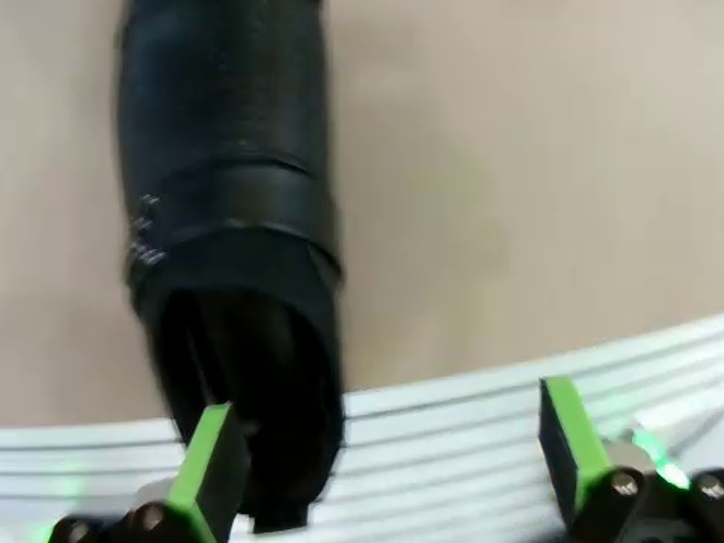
Range to the spot at pixel (439, 465) in cm? Round it. Number only. 49
What's the distance to the spot at pixel (702, 156) from the camera position in cm? Round it. Number only. 28
Any idea how far the spot at pixel (681, 512) is from the spot at pixel (230, 417) in cm? Round it. Number only. 12
